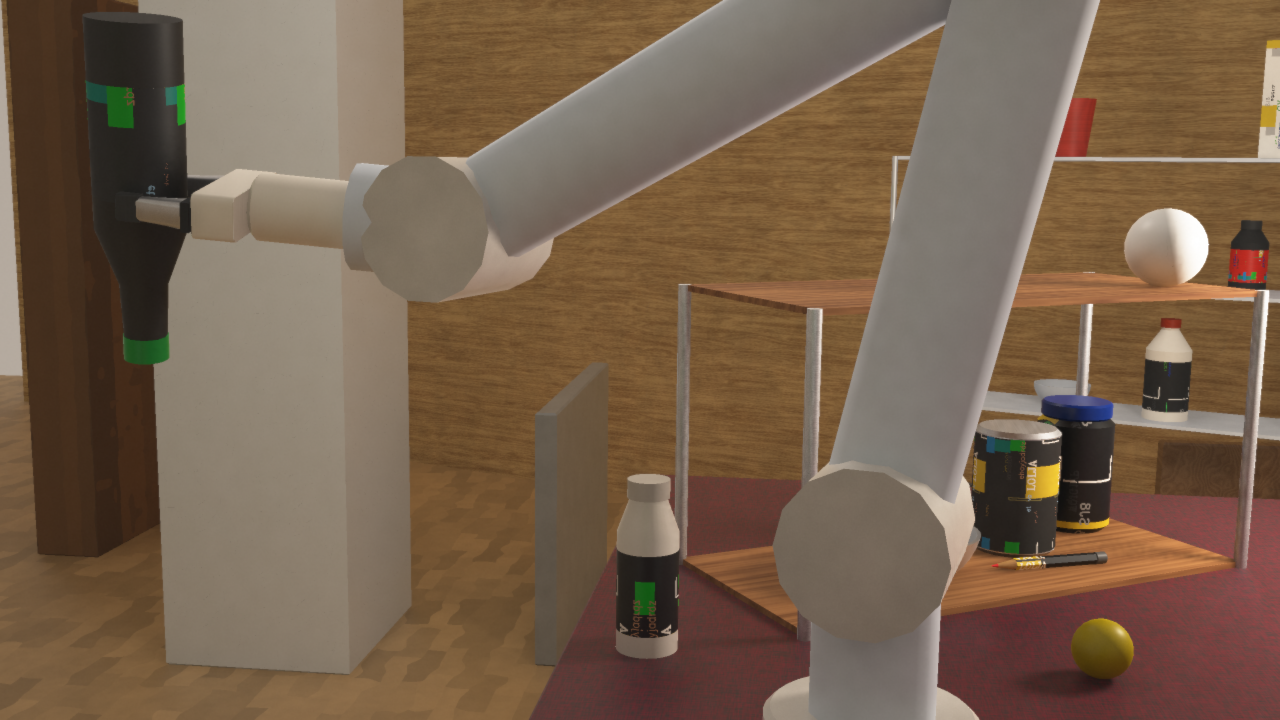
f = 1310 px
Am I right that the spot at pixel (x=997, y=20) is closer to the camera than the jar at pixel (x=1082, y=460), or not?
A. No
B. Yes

B

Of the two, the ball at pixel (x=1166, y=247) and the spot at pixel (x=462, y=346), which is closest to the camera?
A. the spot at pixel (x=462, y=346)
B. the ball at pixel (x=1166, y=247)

B

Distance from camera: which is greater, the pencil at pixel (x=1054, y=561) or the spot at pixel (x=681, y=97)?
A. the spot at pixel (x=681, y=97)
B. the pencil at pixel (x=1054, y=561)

B

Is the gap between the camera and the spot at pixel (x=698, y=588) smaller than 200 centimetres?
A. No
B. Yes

B

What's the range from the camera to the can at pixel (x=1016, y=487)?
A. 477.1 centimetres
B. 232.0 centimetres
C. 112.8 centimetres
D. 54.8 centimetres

C

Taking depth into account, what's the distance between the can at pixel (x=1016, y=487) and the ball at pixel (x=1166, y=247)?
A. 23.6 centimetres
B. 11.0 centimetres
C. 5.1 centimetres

A

